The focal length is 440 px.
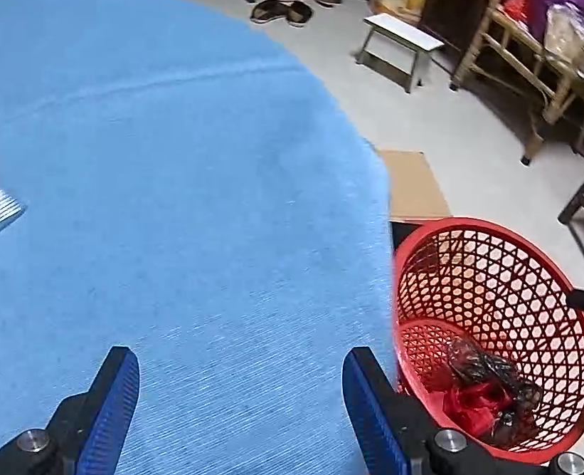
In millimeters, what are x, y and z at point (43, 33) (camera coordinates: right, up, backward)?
(-286, 246, -416)

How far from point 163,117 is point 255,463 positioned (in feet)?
0.899

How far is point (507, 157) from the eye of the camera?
5.124ft

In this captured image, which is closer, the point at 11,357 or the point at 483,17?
the point at 11,357

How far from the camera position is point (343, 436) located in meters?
0.210

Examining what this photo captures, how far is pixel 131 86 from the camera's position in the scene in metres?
0.365

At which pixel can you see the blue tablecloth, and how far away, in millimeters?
(168, 184), 295 millimeters

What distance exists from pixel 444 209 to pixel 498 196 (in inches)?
36.37

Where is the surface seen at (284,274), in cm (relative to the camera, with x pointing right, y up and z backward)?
(-0.4, -2.2, -26.6)

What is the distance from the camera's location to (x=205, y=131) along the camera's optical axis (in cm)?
33.9

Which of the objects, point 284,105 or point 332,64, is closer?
point 284,105

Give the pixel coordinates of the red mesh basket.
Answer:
[545, 297]

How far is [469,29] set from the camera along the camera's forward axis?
5.665 ft

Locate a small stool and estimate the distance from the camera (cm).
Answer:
[402, 42], 159.7 cm

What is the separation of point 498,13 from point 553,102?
0.432 meters

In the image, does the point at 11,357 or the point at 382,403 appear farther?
the point at 11,357

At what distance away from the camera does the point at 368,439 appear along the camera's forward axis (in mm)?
94

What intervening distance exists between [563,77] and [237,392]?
1670 millimetres

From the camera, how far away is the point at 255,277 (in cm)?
26.1

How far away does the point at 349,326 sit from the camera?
0.252 metres
